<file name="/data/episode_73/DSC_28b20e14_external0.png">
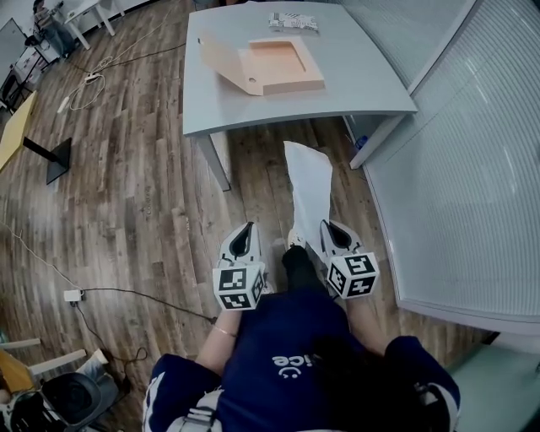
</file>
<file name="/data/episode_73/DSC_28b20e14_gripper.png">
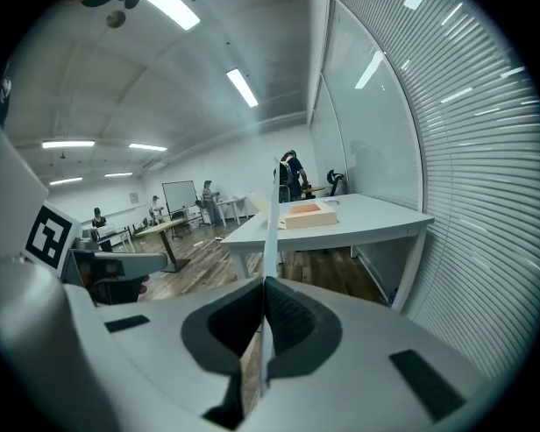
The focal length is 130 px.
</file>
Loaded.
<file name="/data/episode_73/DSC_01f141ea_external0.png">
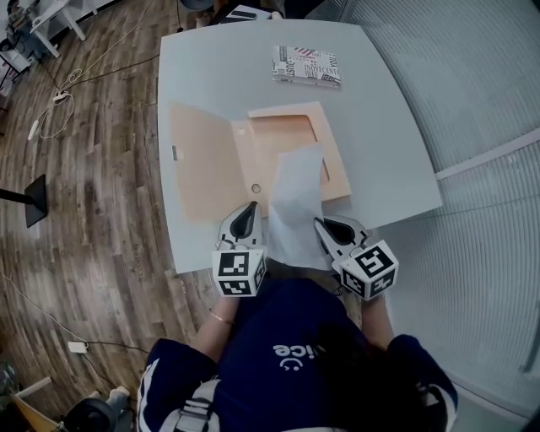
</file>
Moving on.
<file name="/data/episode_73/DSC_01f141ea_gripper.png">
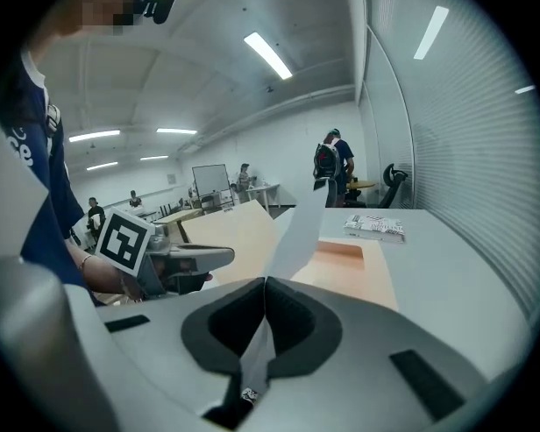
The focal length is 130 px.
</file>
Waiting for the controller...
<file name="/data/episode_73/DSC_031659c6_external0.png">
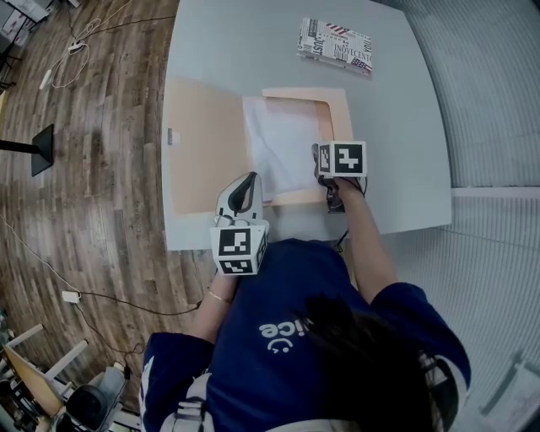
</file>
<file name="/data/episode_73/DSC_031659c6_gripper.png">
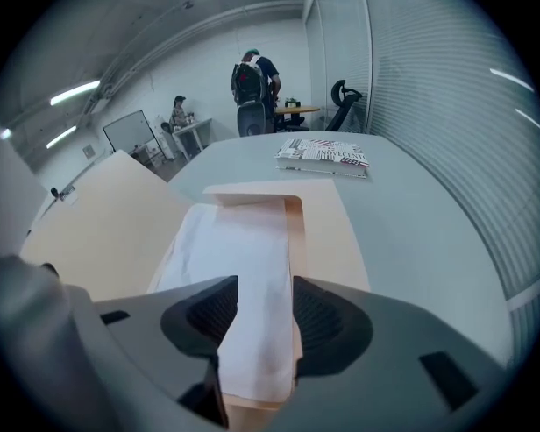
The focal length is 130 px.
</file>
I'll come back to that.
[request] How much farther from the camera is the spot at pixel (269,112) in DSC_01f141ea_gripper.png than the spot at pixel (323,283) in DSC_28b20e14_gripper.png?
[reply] 1.84 m
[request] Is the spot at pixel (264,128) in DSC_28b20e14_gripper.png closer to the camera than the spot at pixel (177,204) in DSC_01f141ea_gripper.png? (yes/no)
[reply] Yes
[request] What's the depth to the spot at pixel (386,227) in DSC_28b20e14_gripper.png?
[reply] 0.43 m
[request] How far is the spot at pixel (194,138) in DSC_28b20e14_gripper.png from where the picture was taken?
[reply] 3.80 m
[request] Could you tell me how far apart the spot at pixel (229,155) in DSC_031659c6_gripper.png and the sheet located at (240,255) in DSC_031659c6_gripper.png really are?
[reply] 0.46 m
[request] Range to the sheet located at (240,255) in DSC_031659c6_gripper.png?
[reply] 0.20 m
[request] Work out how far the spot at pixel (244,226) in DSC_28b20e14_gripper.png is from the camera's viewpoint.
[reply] 0.82 m
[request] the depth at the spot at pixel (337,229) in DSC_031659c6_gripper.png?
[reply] 0.15 m
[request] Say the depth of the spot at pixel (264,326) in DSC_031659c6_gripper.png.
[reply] 0.13 m
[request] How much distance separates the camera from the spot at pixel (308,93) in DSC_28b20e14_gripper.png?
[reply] 2.18 m
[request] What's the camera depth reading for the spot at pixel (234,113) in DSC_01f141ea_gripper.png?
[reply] 3.32 m
